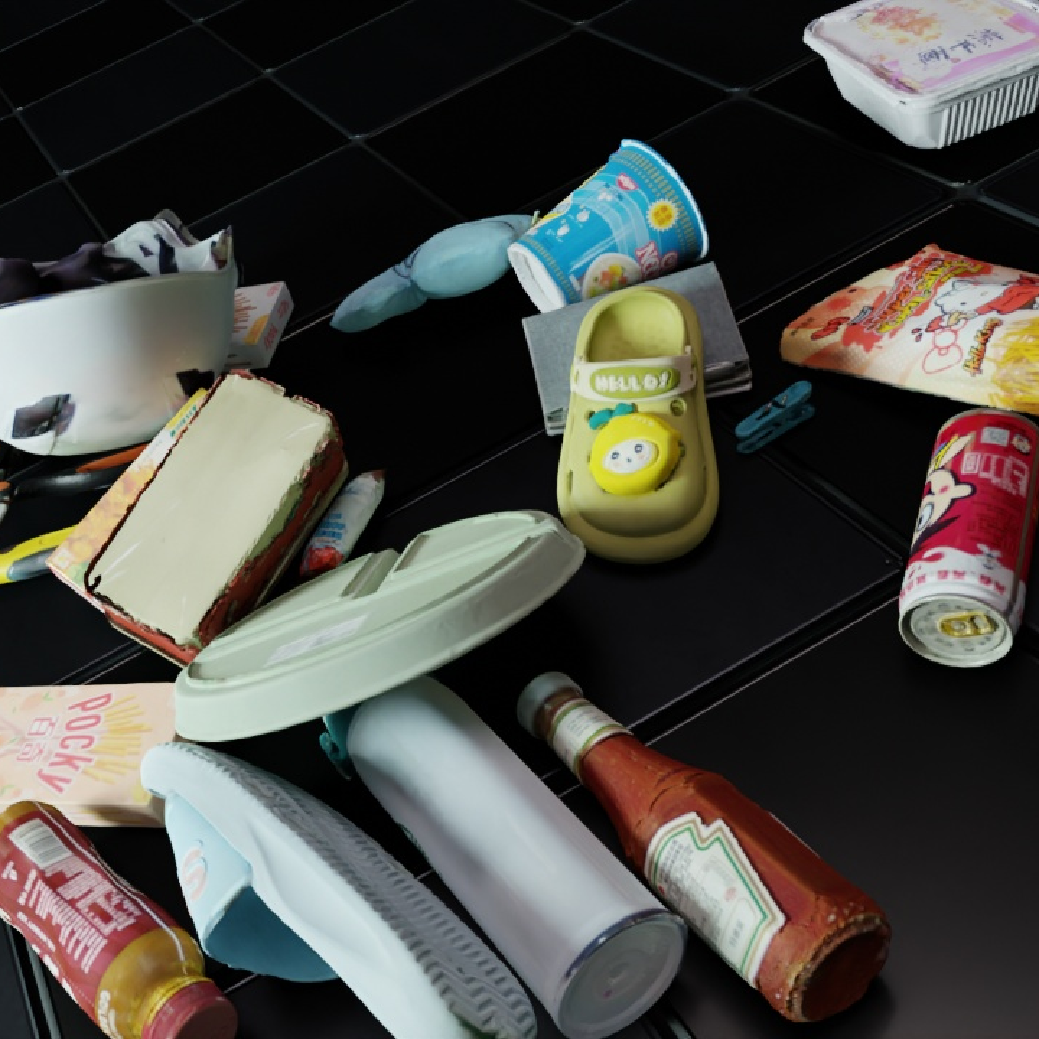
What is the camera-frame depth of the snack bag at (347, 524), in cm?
82.2
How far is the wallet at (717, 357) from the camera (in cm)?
85.2
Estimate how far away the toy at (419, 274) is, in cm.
97.5
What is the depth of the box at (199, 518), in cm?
78.7
